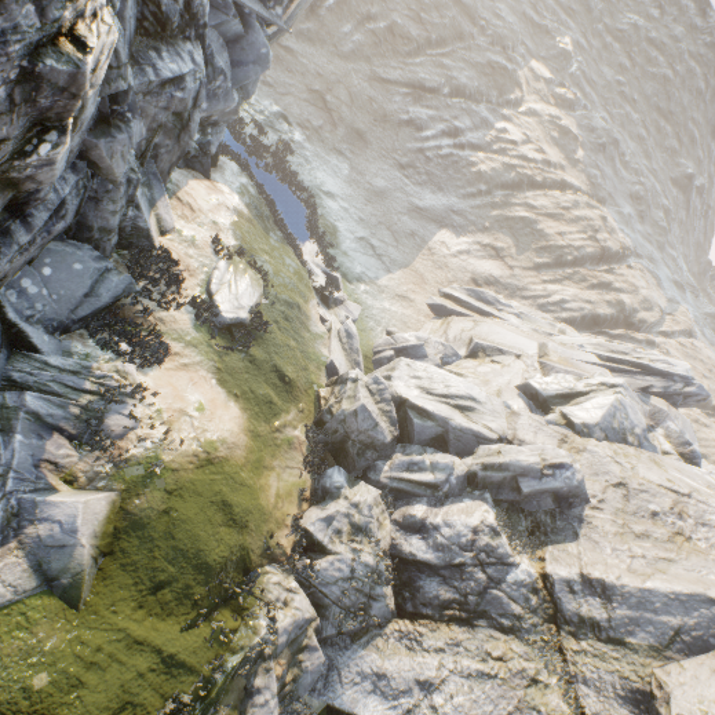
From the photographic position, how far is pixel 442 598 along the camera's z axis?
45.6 ft

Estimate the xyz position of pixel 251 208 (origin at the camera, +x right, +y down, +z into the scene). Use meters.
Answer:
(-5.25, -7.44, 22.11)

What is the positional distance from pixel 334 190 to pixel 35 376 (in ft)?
82.7

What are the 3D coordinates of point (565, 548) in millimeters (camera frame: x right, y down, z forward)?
(7055, 6462, 14739)

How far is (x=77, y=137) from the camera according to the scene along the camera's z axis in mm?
8058

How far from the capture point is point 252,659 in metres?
10.4

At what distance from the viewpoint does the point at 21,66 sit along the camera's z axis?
192 inches

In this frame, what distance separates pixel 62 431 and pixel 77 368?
61.7 inches

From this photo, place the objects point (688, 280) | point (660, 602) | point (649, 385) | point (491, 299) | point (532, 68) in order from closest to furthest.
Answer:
1. point (660, 602)
2. point (649, 385)
3. point (491, 299)
4. point (532, 68)
5. point (688, 280)

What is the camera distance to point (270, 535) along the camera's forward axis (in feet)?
41.9

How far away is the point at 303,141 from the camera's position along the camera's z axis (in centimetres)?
3055

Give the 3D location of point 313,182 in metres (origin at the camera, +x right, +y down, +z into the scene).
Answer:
(-2.91, -11.78, 29.63)

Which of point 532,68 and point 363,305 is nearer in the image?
point 363,305

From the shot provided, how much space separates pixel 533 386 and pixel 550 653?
12510 mm

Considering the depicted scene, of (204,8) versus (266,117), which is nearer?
(204,8)

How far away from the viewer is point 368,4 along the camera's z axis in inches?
1546

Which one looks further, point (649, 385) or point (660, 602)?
point (649, 385)

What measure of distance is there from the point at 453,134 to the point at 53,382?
4096 cm

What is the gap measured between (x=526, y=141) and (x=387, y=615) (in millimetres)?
49423

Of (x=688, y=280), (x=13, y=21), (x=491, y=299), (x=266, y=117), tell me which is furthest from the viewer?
(x=688, y=280)

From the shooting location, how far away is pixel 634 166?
65.6m

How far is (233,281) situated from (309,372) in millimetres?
4827

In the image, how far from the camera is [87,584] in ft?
28.4
